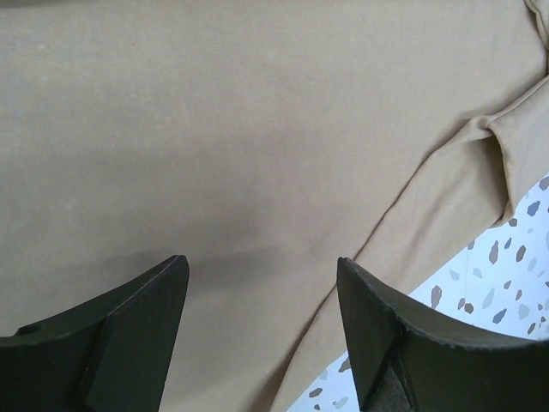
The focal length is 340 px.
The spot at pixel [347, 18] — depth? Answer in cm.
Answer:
about 19.0 centimeters
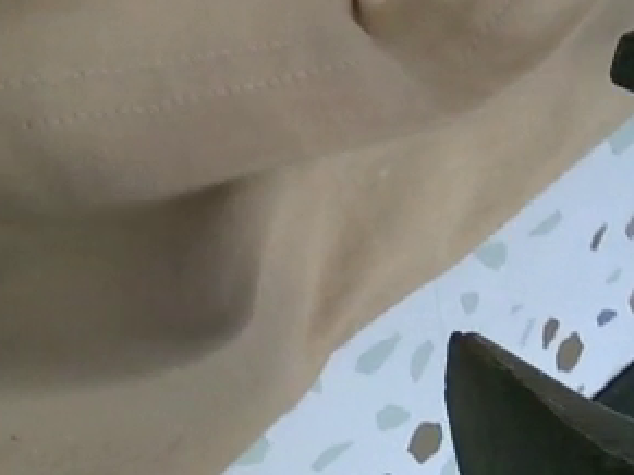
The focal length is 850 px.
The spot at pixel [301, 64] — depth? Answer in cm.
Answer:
about 15.9 centimeters
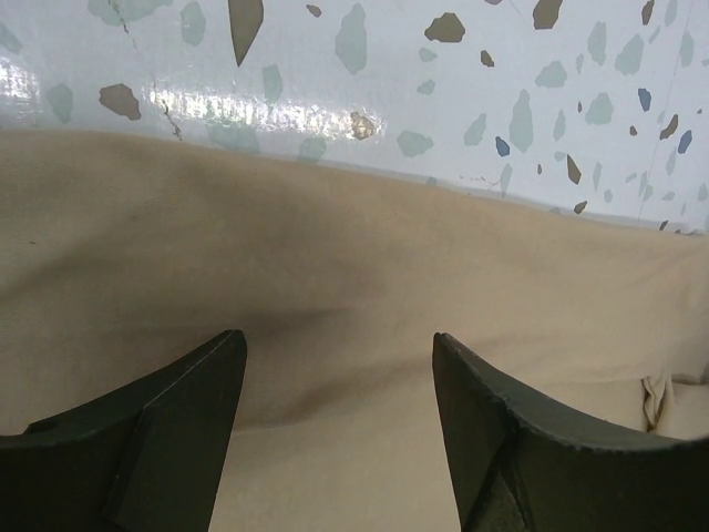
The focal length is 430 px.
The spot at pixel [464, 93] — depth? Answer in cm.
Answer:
about 17.8 centimeters
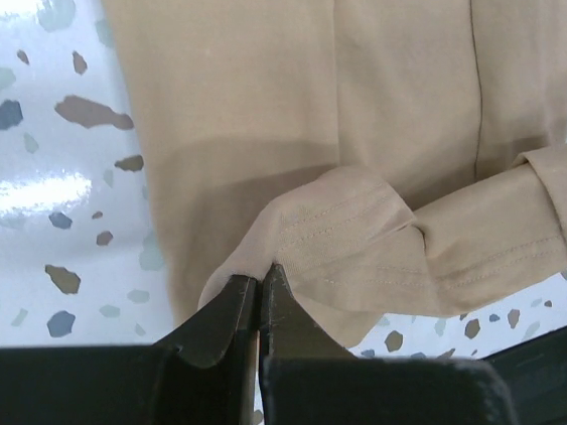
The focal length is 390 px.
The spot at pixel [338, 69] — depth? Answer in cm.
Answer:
about 19.5 centimeters
